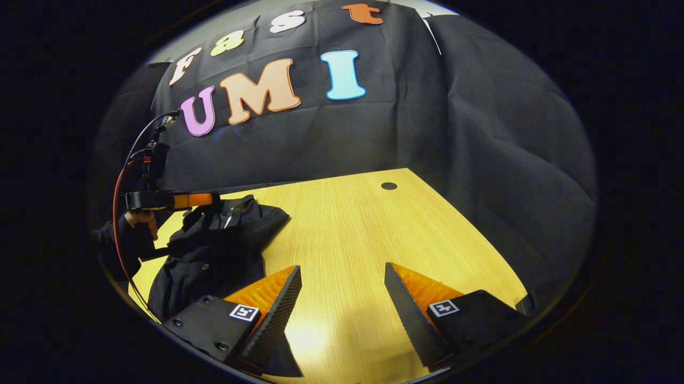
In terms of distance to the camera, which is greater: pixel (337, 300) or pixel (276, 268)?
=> Pixel (276, 268).
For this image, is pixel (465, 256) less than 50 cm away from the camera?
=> Yes.
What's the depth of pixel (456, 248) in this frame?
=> 30.5 cm.
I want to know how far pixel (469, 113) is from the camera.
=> 49.0 cm.
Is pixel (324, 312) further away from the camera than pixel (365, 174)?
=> No.
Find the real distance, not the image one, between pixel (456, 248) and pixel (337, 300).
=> 26.8 cm.
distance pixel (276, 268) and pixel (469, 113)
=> 93.4 cm.
